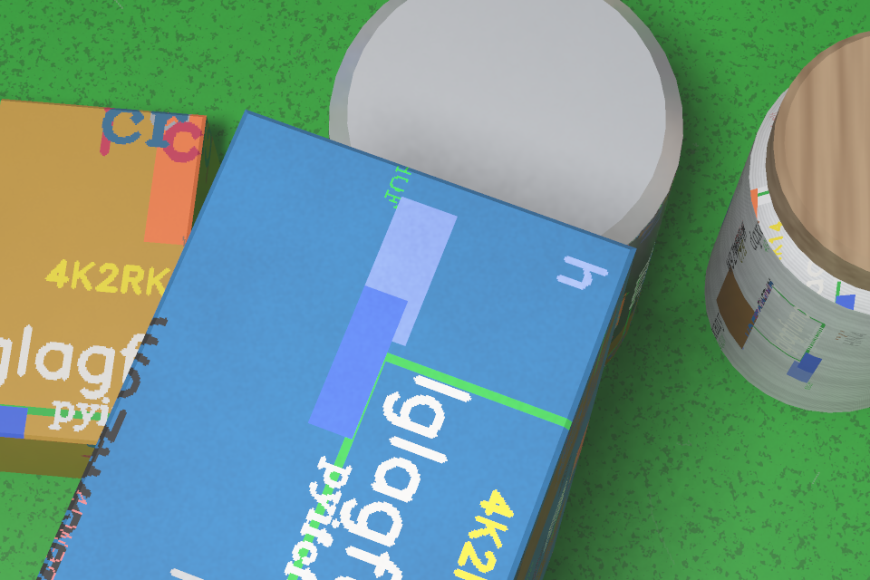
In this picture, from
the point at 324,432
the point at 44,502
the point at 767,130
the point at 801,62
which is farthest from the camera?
the point at 801,62

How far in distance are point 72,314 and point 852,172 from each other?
0.184 metres

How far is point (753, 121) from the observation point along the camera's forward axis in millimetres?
541

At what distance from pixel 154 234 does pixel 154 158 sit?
20 millimetres

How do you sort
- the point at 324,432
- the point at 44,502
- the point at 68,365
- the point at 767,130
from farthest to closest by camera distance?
the point at 44,502, the point at 68,365, the point at 767,130, the point at 324,432

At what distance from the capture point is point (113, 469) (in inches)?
10.99

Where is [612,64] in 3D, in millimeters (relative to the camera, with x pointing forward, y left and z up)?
(426, -37, 47)

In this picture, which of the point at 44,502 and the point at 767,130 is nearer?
the point at 767,130

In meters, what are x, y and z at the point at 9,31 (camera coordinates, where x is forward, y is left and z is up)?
(0.549, 0.114, 0.070)

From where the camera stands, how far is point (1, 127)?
0.497 metres

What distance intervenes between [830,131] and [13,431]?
198mm

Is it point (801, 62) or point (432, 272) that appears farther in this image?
point (801, 62)

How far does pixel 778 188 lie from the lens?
0.427 m

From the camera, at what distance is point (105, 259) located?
0.486 m

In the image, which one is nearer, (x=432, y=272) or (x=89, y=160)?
(x=432, y=272)

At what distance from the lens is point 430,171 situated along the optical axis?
0.418m

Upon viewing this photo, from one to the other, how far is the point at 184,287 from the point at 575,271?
0.055 meters

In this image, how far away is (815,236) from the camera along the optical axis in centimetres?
42.1

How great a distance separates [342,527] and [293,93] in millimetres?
281

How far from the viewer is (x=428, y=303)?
0.287m

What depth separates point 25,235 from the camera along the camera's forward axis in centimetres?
48.8

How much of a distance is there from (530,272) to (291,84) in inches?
10.50

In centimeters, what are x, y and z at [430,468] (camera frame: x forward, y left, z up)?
(27.9, 0.1, -2.4)
